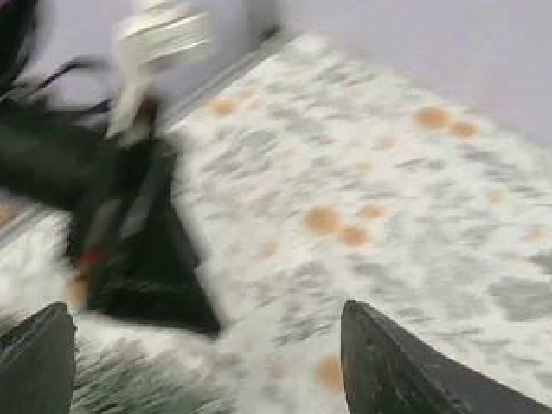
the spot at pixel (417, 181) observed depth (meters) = 0.78
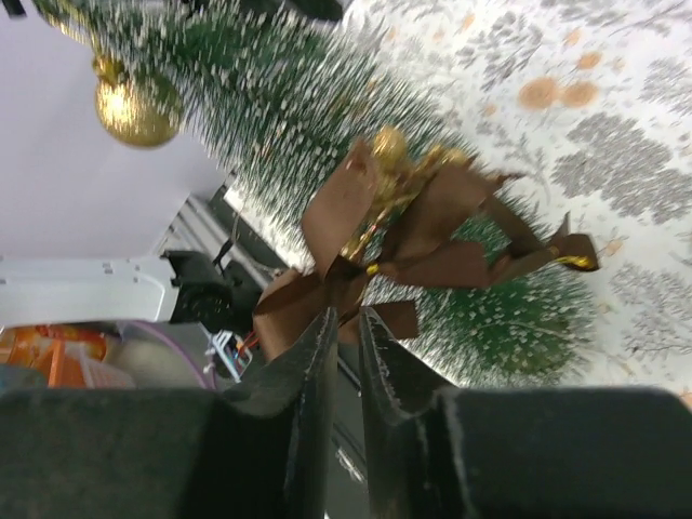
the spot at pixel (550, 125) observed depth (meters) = 0.44
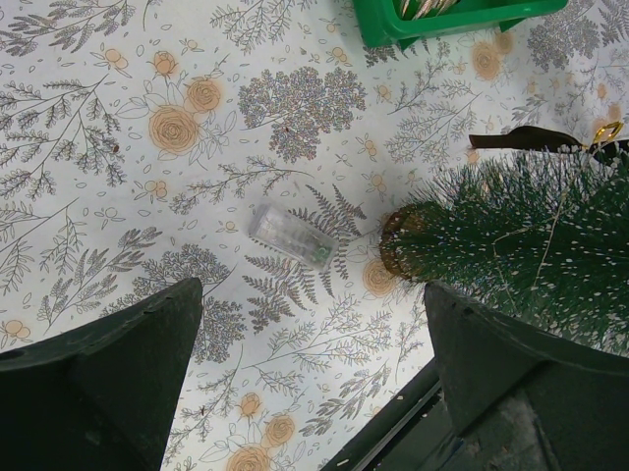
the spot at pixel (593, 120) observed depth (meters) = 0.52
